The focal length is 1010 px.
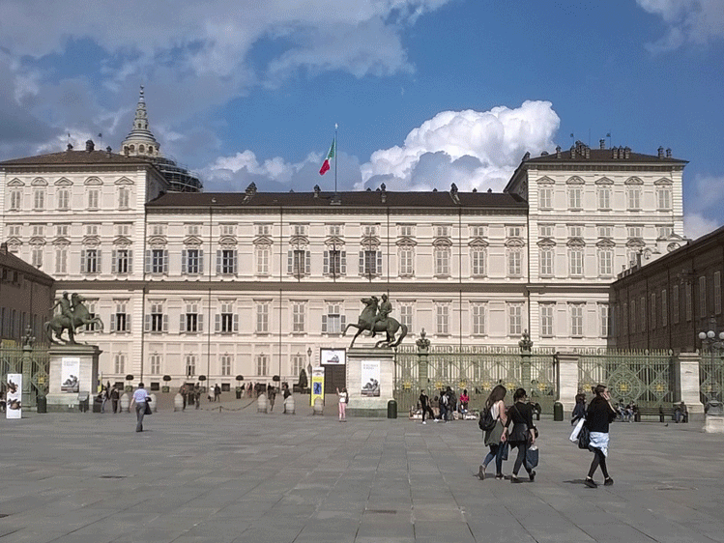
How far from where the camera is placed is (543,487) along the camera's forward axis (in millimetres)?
14809

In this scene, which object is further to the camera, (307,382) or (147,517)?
(307,382)

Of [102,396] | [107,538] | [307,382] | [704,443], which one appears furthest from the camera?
[307,382]

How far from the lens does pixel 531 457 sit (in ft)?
50.9

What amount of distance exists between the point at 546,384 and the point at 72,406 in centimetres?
1849

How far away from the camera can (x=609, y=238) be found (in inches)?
2961

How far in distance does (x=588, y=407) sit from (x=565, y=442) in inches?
421

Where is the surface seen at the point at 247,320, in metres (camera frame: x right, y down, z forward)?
(-8.52, 3.65, 75.18)

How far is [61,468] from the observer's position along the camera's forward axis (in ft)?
54.1

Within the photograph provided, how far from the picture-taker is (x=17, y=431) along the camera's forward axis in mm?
26844

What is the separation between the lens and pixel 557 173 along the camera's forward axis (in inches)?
2976

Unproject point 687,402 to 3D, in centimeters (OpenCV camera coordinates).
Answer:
(1198, 482, 3745)

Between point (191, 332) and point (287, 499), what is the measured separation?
63248 mm

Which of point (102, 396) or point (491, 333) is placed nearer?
point (102, 396)

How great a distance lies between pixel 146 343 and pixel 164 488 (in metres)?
62.6

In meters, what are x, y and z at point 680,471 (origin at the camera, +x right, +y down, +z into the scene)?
(5.48, 3.43, 17.51)

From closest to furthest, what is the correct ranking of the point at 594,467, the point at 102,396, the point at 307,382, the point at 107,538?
the point at 107,538 → the point at 594,467 → the point at 102,396 → the point at 307,382

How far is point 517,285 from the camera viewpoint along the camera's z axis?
7527 centimetres

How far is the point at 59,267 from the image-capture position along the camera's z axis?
7549cm

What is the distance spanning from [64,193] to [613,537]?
71099 mm

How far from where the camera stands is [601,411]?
14.8 m

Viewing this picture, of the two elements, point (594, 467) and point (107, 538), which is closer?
point (107, 538)

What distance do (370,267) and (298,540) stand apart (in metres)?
65.9
